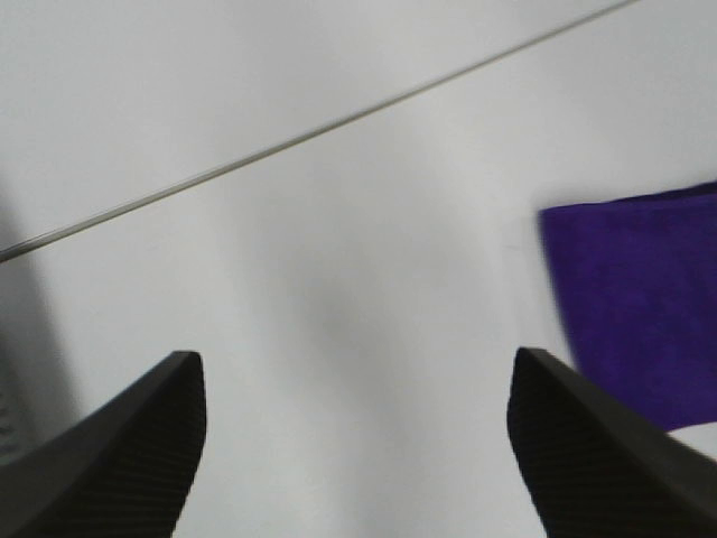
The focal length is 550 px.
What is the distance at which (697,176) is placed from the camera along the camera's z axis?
38.2 cm

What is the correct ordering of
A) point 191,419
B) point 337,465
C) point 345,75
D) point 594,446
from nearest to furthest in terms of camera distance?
point 594,446, point 191,419, point 337,465, point 345,75

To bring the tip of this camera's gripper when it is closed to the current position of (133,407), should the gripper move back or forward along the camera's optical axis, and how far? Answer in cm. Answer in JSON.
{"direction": "back", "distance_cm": 3.0}

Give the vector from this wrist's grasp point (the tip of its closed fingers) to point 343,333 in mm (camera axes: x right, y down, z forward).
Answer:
(-8, 26, 239)

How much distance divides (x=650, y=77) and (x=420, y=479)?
1.047 ft

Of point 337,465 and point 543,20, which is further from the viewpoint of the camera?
point 543,20

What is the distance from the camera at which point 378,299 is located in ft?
1.194

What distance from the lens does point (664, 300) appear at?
35.7 cm

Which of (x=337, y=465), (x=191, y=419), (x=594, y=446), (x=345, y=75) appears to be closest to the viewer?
(x=594, y=446)

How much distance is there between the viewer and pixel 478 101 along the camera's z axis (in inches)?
15.55

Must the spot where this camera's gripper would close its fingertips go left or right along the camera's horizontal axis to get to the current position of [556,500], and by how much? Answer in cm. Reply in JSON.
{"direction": "right", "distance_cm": 3.6}

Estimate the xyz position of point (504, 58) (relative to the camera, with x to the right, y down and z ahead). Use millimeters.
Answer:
(107, -134, 403)

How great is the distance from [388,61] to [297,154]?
0.316 feet

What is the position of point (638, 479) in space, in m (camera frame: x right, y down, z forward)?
(0.037, 0.031, 0.073)

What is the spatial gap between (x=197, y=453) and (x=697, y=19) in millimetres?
461

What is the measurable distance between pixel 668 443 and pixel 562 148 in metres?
0.335

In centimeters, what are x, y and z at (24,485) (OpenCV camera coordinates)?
(-4.1, 3.0, 6.9)

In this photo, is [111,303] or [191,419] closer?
[191,419]

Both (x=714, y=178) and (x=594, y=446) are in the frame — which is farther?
(x=714, y=178)

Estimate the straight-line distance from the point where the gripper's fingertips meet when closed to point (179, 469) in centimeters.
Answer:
3.8

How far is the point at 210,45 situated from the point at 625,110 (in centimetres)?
30.2

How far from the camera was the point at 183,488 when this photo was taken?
4.24 inches

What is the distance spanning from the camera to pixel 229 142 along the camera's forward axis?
0.391 m

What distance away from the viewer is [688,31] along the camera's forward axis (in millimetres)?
409

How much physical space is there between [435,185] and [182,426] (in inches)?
11.78

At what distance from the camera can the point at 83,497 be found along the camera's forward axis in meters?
0.070

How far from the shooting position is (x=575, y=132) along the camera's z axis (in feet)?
1.278
